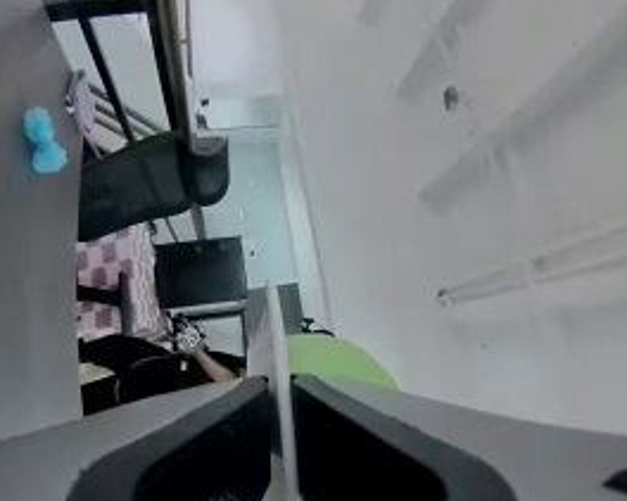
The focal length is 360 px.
- Which is closer to the camera if you compare the spot at pixel (362, 281) and the spot at pixel (3, 103)?
- the spot at pixel (3, 103)
- checking depth order, the spot at pixel (464, 70) or the spot at pixel (336, 93) nearer the camera?
- the spot at pixel (464, 70)
- Let me know the depth of the spot at pixel (347, 53).
- roughly 4.10m
